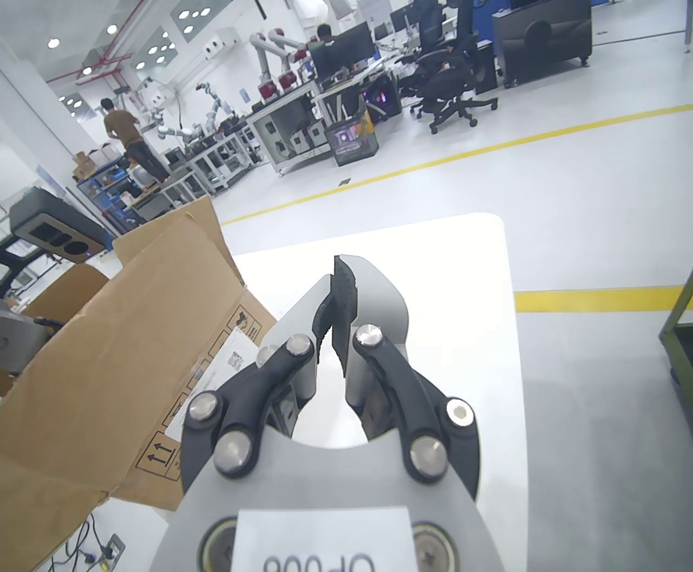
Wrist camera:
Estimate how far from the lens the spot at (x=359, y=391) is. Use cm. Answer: Somewhere near 8.5 centimeters.
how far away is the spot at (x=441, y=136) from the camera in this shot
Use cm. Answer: About 238.1 centimeters.
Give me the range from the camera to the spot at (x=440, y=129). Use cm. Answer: 251.5 centimeters.
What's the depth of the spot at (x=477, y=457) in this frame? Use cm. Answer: It's about 6.0 centimeters away.
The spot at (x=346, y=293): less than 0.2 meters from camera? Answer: yep
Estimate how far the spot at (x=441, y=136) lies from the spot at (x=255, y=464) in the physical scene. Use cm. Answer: approx 288.6 centimeters
